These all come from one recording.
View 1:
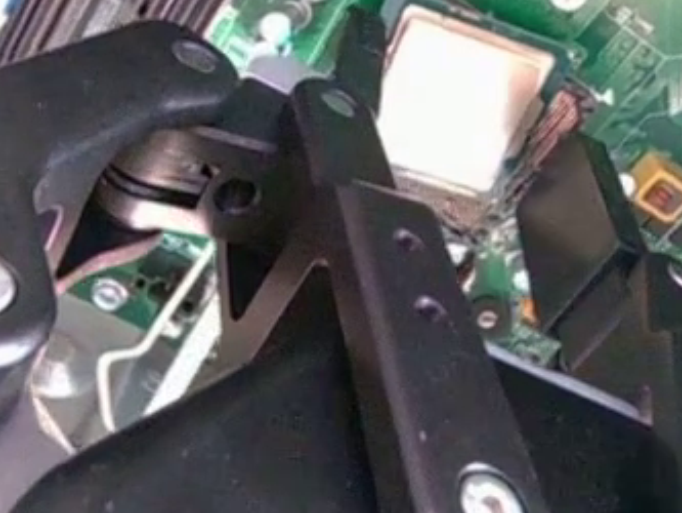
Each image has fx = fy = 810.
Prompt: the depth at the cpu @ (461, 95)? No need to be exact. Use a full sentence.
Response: The range from the camera to the cpu @ (461, 95) is 0.15 m.

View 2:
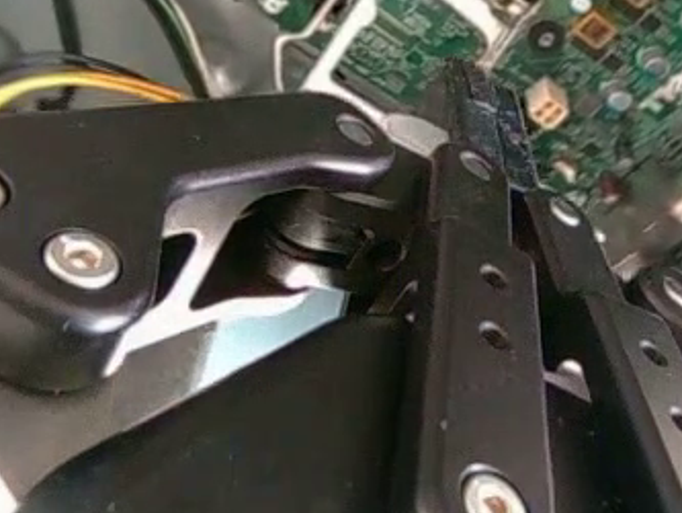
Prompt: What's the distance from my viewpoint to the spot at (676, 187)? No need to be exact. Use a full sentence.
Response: The spot at (676, 187) sits 0.29 m from the camera.

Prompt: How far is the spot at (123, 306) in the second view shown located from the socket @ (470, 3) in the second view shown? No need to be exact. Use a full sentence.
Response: The spot at (123, 306) in the second view shown and the socket @ (470, 3) in the second view shown sit about 0.19 m from each other.

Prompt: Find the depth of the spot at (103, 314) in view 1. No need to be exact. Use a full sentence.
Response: Measured from the camera, the spot at (103, 314) in view 1 is 0.21 m away.

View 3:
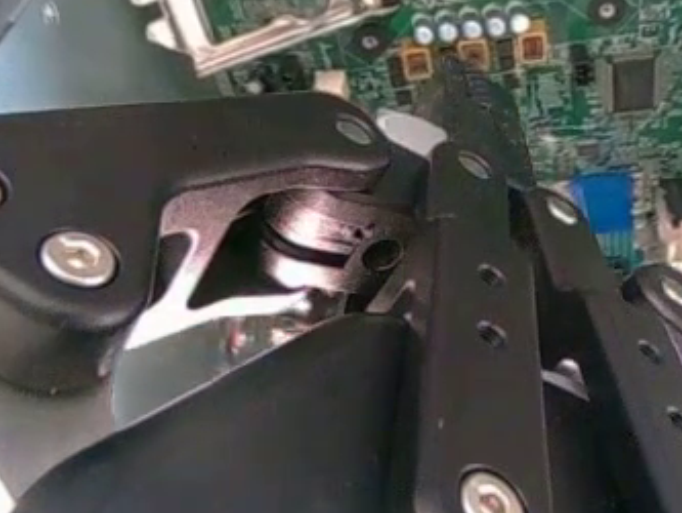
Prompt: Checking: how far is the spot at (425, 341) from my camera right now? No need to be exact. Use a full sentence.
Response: The distance from the camera to the spot at (425, 341) is 0.08 m.

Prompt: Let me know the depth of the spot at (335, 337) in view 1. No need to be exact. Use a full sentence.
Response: The spot at (335, 337) in view 1 lies at roughly 0.08 m from the camera.

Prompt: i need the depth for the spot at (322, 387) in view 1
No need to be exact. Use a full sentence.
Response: The spot at (322, 387) in view 1 lies at roughly 0.08 m from the camera.

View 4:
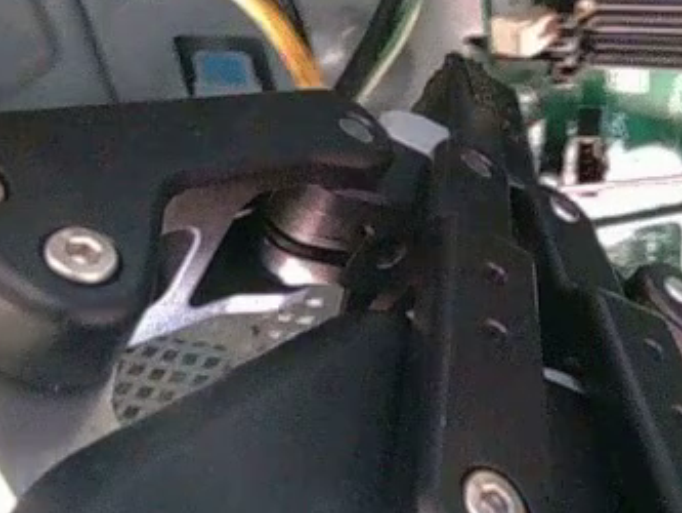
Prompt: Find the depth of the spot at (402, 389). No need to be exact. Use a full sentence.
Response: The camera's distance to the spot at (402, 389) comes out to 0.08 m.

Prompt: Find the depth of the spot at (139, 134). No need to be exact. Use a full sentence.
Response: The spot at (139, 134) lies at roughly 0.09 m from the camera.

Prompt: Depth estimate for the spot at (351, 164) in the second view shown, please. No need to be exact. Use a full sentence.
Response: From where the picture was taken, the spot at (351, 164) in the second view shown is about 0.11 m away.

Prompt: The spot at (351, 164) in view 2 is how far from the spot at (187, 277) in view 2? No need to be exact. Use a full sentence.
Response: The real-world distance between the spot at (187, 277) in view 2 and the spot at (351, 164) in view 2 is approximately 0.03 m.

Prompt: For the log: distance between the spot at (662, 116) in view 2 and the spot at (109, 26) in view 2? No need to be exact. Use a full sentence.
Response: Taking depth into account, the spot at (662, 116) in view 2 and the spot at (109, 26) in view 2 are 0.19 m apart.

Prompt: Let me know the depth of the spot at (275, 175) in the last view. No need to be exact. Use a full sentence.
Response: The distance between the lens and the spot at (275, 175) in the last view is 0.10 m.

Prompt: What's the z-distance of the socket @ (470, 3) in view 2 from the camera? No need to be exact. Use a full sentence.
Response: Seen from the camera, the socket @ (470, 3) in view 2 lies at a depth of 0.24 m.

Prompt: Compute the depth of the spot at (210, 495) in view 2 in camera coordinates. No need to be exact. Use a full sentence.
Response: The spot at (210, 495) in view 2 appears at a camera distance of 0.07 m.

